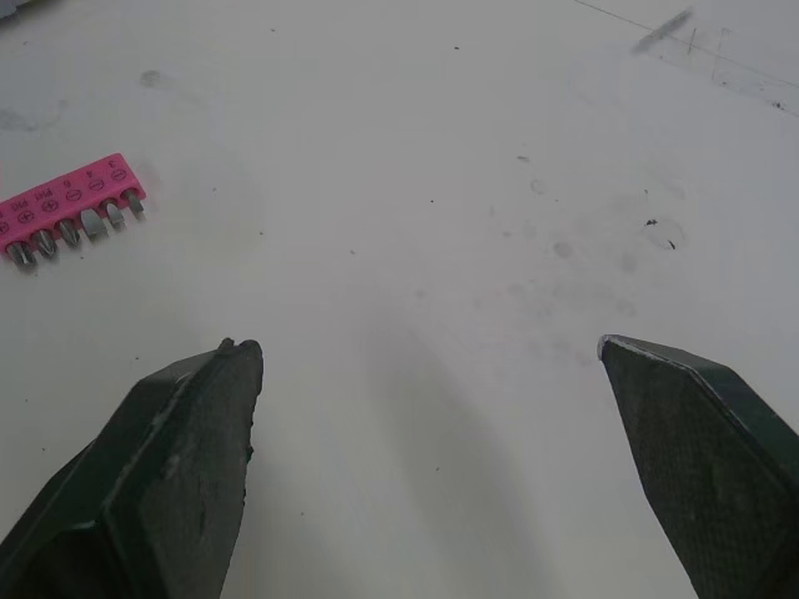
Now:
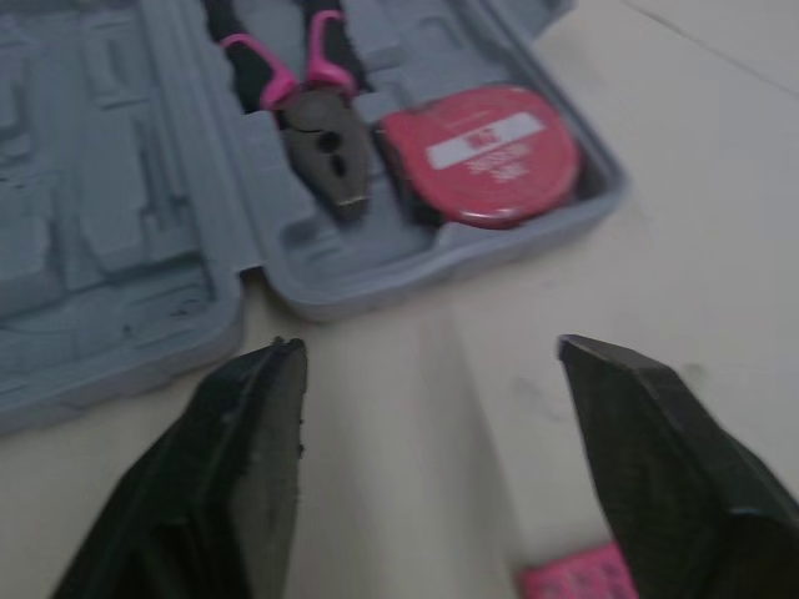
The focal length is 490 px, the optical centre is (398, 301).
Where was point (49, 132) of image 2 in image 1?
out of view
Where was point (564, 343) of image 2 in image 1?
on the gripper
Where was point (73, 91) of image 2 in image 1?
out of view
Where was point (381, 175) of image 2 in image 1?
out of view
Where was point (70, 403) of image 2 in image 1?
out of view
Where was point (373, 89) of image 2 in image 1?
out of view
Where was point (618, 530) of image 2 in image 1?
on the gripper
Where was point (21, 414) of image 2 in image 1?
out of view
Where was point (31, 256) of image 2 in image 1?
out of view
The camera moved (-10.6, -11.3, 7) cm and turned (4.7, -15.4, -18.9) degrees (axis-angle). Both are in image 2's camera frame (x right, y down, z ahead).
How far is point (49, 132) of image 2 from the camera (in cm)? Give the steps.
Same point in image 1: out of view, so can't triangulate
Estimated depth ~ 17.7 cm
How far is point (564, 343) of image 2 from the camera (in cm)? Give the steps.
Same point in image 1: it moves with the camera, so can't triangulate
Estimated depth ~ 10.2 cm
